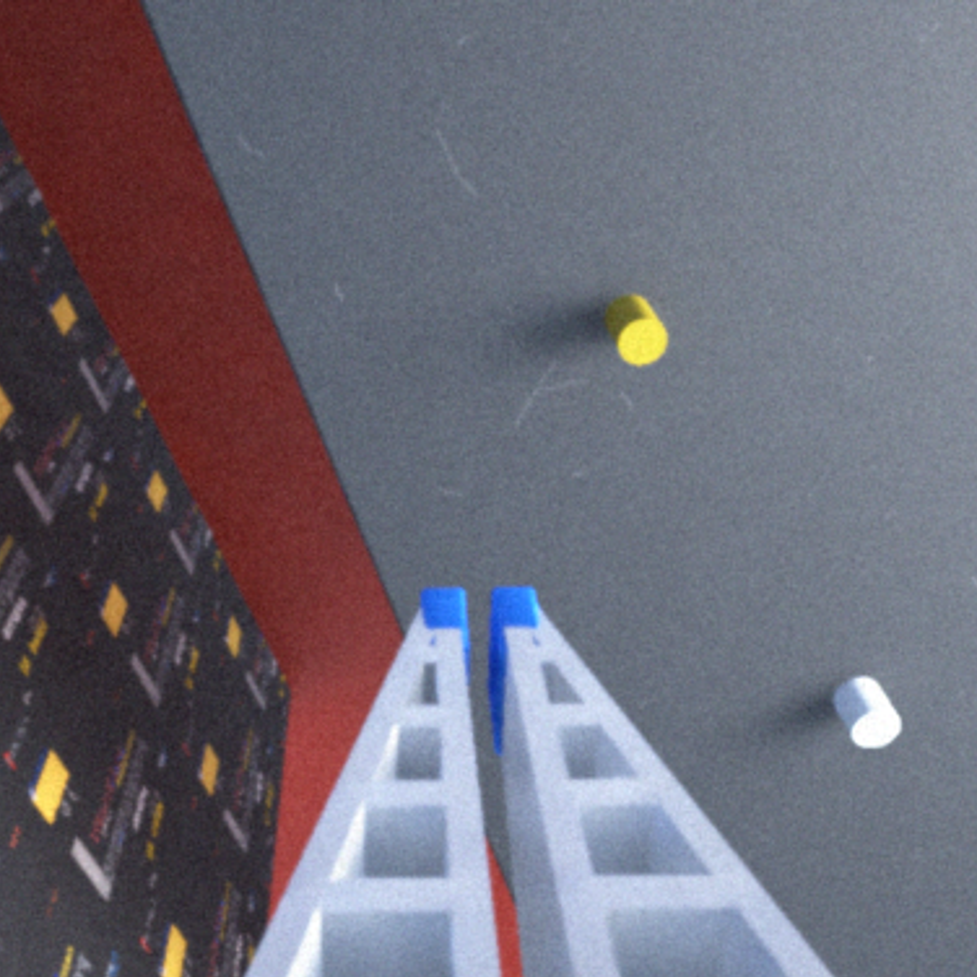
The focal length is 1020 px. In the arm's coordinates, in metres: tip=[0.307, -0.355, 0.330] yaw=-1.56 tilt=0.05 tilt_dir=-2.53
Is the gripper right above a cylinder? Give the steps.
Cylinder: pixel (635, 328)
Going straight down, the gripper lands at: (412, 188)
Gap right in the picture ≈ 0.082 m
Gap up in the picture ≈ -0.046 m
Picture right, in the arm's axes = (cos(yaw), sin(yaw)) = (cos(-1.56), sin(-1.56)) = (0.011, -1.000)
Picture up, in the arm's axes = (-sin(yaw), cos(yaw)) = (1.000, 0.011)
Move = gap right × picture right + gap up × picture up = 0.082 × (0.011, -1.000) + (-0.046) × (1.000, 0.011) = (-0.045, -0.083) m
Target = tip + move = (0.307, -0.355) + (-0.045, -0.083) = (0.262, -0.438) m
Distance to move = √((-0.045)² + (-0.083)²) = 0.094 m
Lined up (within 0.02 m)? 0.094 ≥ 0.02, so no
